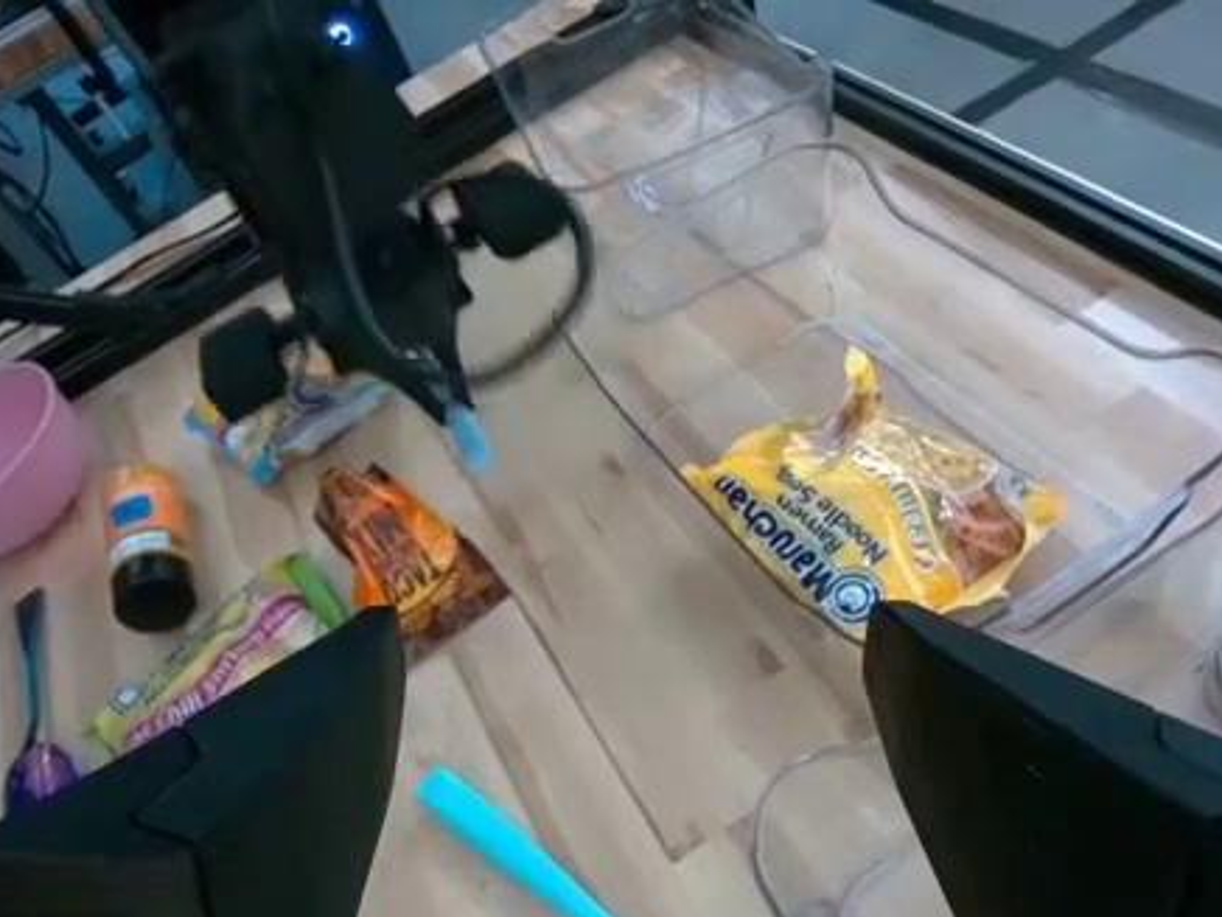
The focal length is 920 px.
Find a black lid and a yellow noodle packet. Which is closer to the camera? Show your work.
Black lid: pixel (155, 576), depth ≈ 51.5 cm
Yellow noodle packet: pixel (875, 514), depth ≈ 37.7 cm
Comparison: 37.7 < 51.5
Closer: yellow noodle packet
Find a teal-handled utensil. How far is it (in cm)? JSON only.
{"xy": [43, 758], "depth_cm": 48.8}
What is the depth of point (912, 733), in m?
0.11
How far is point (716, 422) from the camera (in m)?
0.50
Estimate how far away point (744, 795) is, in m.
0.38
